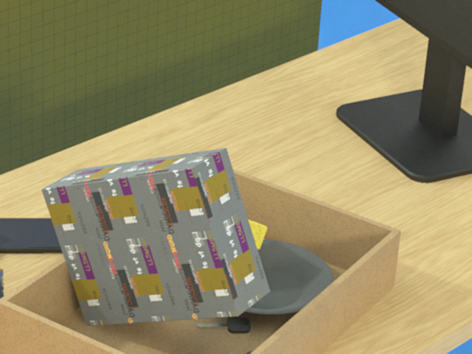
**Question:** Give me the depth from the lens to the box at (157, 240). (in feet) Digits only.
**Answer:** 5.3

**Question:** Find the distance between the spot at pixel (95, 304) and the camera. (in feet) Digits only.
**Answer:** 5.6

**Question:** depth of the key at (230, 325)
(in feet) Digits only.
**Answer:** 5.7

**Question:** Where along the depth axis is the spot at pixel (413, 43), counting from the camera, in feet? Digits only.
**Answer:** 7.9

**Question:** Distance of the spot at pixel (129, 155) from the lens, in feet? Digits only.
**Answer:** 6.8

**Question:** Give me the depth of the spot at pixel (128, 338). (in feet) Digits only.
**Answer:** 5.6

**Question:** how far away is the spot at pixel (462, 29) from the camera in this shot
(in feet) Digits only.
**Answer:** 6.6

